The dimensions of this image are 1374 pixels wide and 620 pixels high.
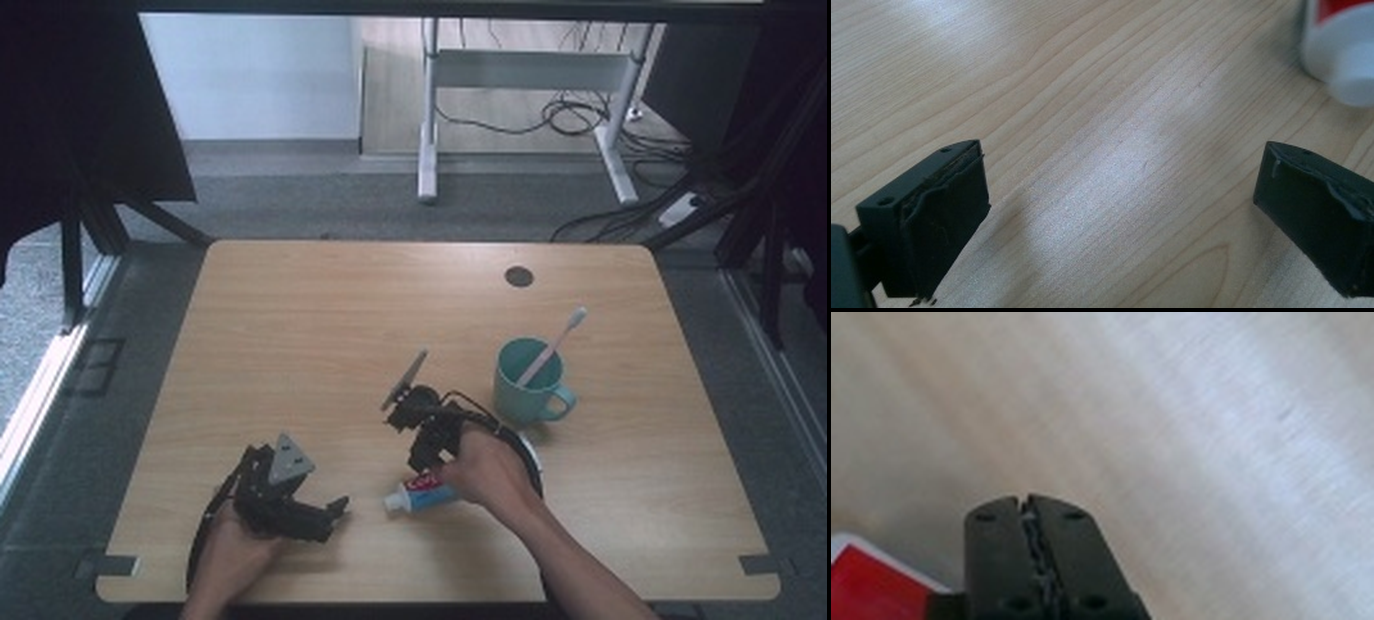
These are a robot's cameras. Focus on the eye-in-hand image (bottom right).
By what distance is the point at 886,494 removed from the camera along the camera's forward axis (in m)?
0.129

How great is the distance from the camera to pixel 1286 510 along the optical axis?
13.5cm

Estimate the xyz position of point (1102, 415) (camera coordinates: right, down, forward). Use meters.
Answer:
(-0.001, -0.009, 0.132)

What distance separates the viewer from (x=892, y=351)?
0.128 meters

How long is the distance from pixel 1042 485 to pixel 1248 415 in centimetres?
3.9

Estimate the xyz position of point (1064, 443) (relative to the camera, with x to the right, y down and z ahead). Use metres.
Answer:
(-0.008, -0.004, 0.131)

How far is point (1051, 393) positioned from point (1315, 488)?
51 millimetres

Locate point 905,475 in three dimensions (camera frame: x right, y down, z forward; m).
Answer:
(-0.038, 0.002, 0.129)

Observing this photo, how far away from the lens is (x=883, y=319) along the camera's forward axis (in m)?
0.128

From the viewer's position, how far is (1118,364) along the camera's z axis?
132 mm

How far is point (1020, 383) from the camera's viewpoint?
130mm

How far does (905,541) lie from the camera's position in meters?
0.129

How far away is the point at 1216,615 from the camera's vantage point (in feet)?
0.440

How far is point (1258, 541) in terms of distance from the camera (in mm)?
134

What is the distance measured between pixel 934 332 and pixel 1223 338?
0.173 ft

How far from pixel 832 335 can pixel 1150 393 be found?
0.200 ft

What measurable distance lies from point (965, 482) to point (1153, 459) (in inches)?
1.38

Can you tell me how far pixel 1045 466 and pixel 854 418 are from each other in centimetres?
3.8
